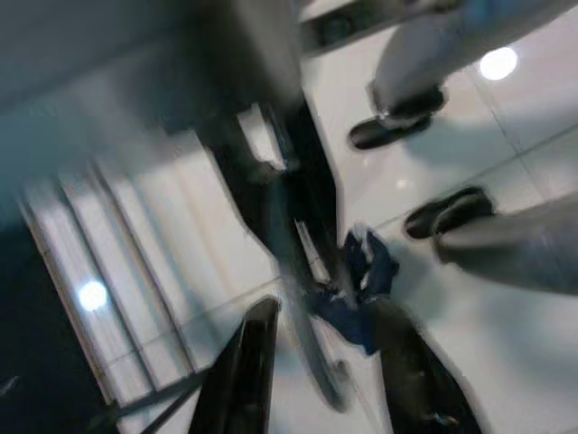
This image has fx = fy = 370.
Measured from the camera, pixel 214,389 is 7.8 centimetres away.
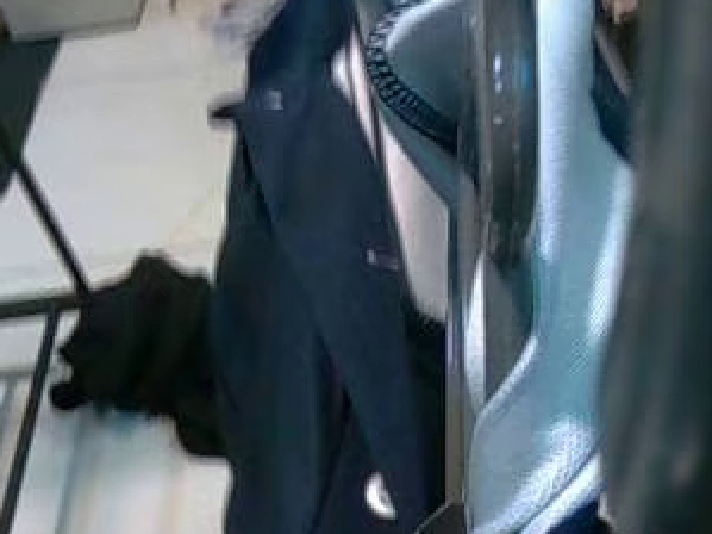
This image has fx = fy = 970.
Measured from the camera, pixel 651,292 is 8.1 centimetres away.
